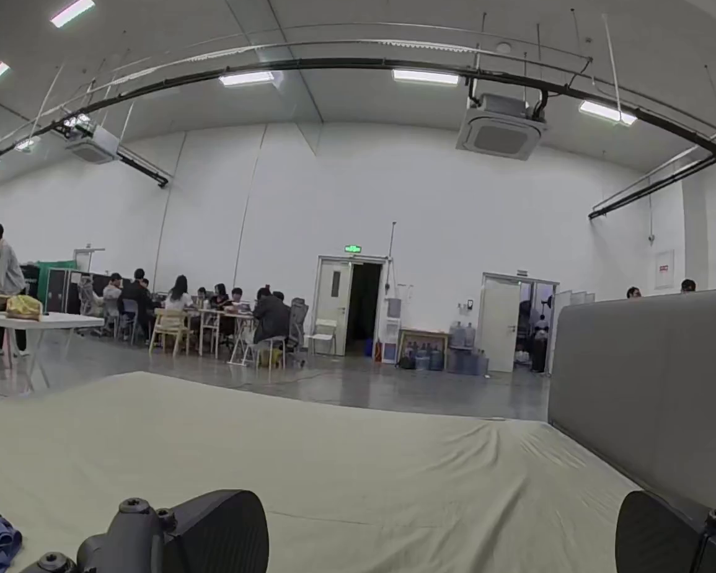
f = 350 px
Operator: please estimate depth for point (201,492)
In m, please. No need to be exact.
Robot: Roughly 0.60 m
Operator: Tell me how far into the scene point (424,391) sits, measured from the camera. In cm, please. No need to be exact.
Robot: Roughly 447 cm
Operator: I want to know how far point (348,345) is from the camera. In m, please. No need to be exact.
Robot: Roughly 7.69 m
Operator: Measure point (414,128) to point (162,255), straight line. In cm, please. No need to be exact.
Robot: Roughly 675 cm
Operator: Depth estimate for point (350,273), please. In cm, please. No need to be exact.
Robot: Roughly 756 cm
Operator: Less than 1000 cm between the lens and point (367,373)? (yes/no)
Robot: Yes
